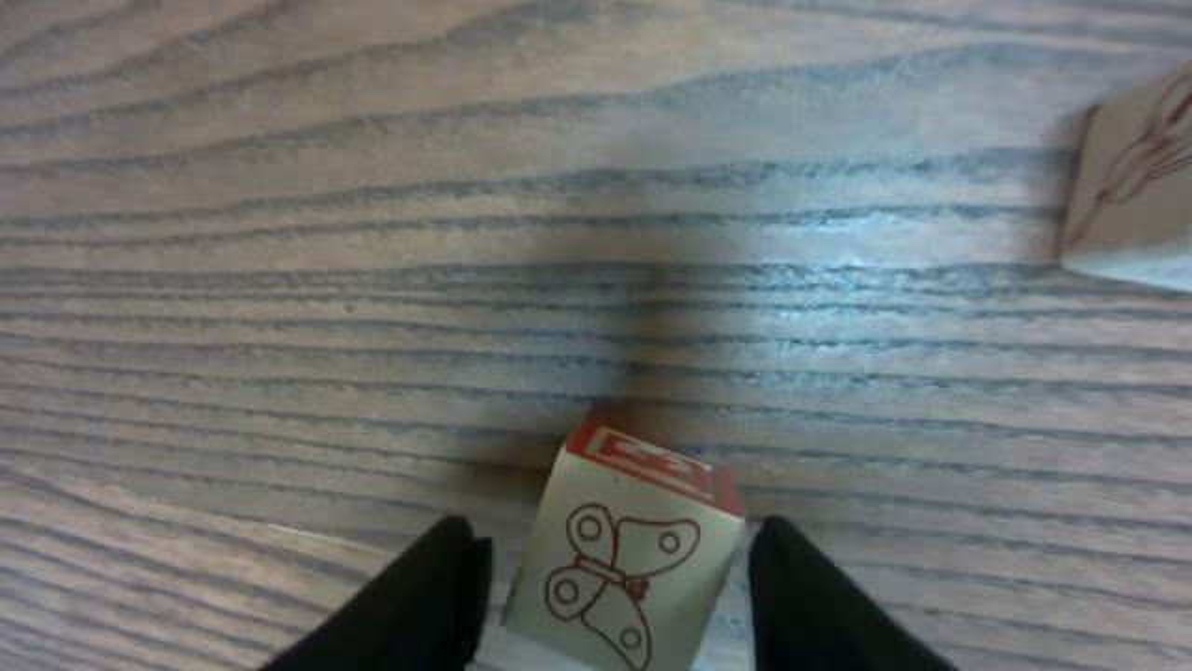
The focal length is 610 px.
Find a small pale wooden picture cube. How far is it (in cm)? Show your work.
Position in the image: (639, 528)
Endpoints: (536, 522), (719, 592)
Apparent span = √((719 - 536)² + (592 - 522)²) = 196 px
Physical span ≈ 2.9 cm
Depth = focal length · physical span / apparent span = 610 · 2.9 / 196 = 9.0 cm
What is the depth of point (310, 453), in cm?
12.9
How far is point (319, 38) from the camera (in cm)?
12.7
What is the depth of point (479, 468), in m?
0.124
